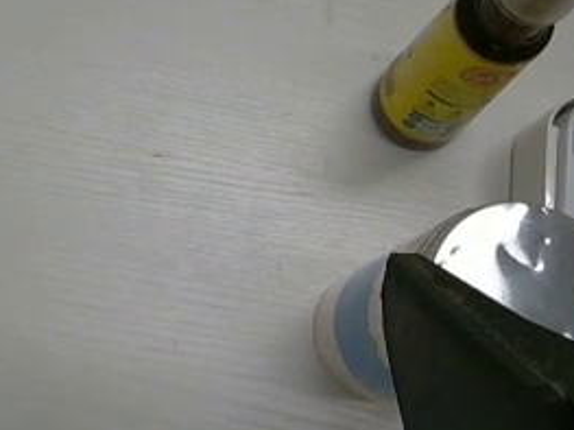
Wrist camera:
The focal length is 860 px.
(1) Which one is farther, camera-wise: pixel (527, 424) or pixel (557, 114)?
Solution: pixel (557, 114)
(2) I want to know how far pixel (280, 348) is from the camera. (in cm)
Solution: 38.2 centimetres
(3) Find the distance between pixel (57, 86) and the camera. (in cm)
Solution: 38.9 centimetres
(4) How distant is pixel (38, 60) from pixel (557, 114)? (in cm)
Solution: 23.3 centimetres
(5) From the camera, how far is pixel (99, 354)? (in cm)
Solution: 36.7 centimetres
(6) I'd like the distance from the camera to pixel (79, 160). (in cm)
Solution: 38.3 centimetres
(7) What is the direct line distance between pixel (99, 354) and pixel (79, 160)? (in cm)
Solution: 8.8 centimetres
